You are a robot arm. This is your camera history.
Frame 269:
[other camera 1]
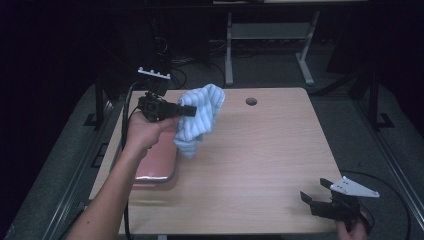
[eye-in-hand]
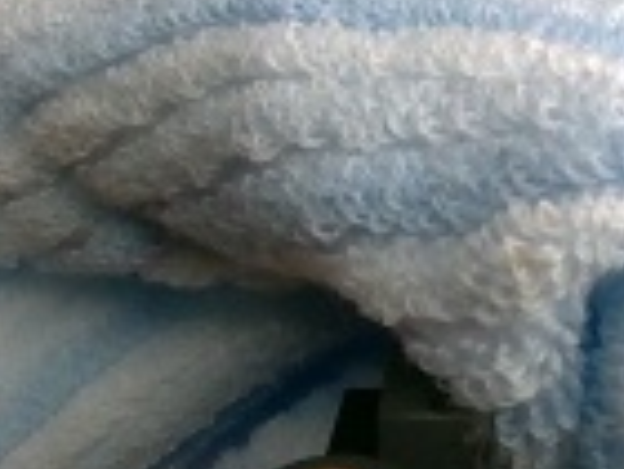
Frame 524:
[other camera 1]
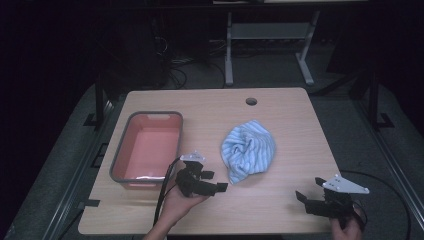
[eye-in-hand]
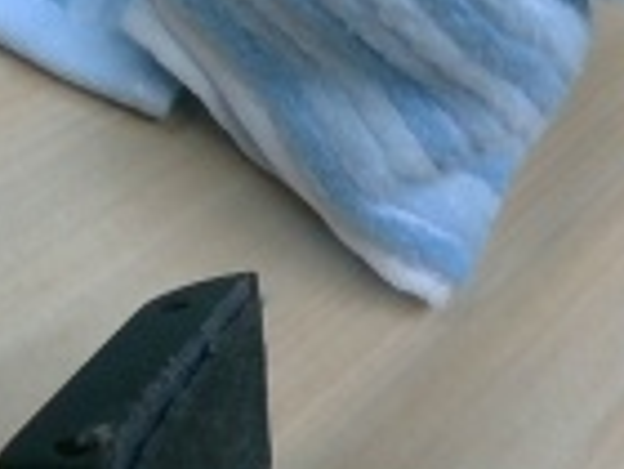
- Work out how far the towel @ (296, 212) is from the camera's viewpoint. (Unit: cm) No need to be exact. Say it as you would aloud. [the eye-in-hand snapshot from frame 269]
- eight centimetres
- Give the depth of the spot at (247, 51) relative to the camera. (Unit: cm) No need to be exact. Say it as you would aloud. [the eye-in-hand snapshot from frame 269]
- nine centimetres
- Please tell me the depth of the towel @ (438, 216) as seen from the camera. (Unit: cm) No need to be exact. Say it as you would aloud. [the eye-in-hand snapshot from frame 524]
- seventeen centimetres
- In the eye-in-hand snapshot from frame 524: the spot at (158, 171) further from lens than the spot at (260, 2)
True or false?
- true
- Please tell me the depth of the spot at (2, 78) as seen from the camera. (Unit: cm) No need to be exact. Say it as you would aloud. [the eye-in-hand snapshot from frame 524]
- eighteen centimetres
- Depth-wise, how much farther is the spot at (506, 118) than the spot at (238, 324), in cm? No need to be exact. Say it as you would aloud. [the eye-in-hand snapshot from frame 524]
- six centimetres
